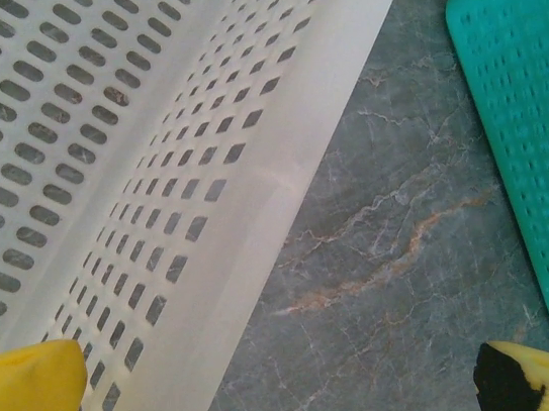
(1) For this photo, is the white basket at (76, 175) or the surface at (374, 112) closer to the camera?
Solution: The white basket at (76, 175) sits closer.
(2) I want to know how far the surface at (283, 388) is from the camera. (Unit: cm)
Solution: Roughly 19.7 cm.
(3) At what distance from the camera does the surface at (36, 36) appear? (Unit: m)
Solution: About 0.157 m.
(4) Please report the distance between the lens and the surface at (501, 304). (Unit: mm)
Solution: Somewhere near 265 mm.
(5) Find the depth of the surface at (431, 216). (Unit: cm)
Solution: Approximately 24.4 cm.
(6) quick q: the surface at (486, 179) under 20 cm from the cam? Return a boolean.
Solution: false
